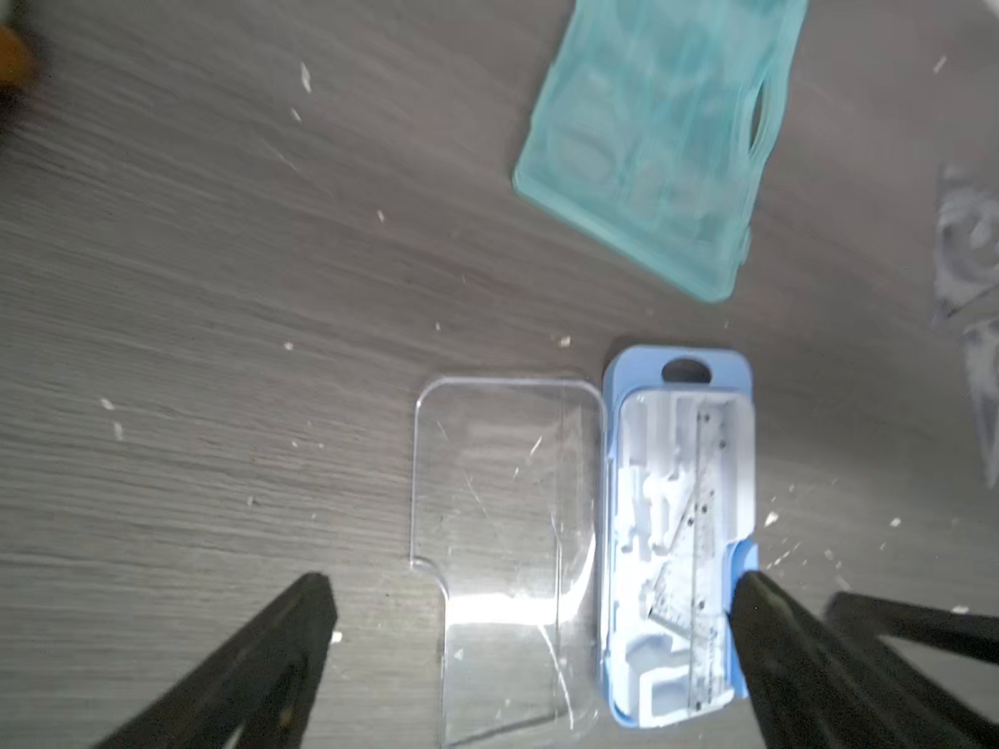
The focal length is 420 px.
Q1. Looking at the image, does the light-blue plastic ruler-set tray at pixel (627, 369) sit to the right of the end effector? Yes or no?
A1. yes

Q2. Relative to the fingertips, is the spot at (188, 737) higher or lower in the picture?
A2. lower

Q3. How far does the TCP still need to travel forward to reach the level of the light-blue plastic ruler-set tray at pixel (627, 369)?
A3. 15.6 cm

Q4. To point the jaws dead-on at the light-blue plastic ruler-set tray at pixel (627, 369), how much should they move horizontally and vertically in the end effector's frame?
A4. right by 6.4 cm / down by 2.5 cm

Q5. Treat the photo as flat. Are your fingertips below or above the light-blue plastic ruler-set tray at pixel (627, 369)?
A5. below

